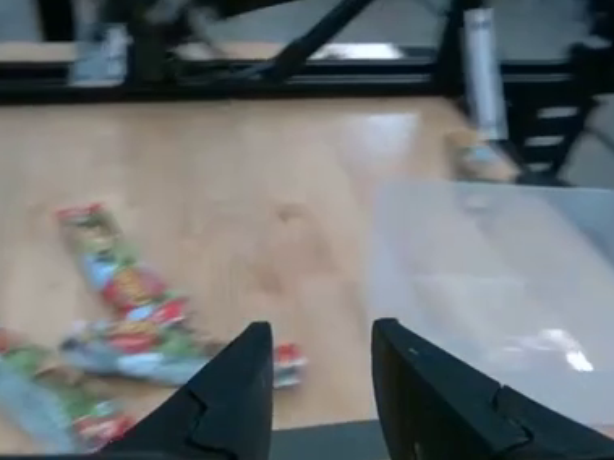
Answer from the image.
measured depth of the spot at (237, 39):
72 centimeters
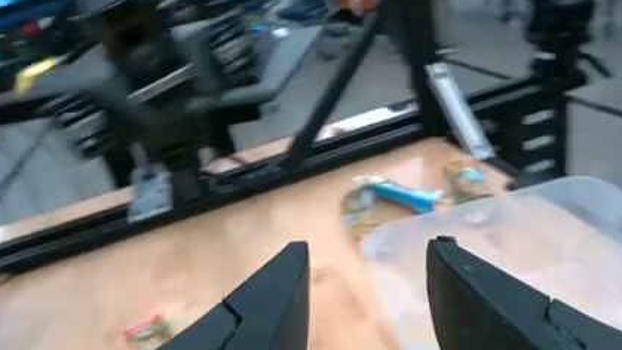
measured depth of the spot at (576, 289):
38 centimeters
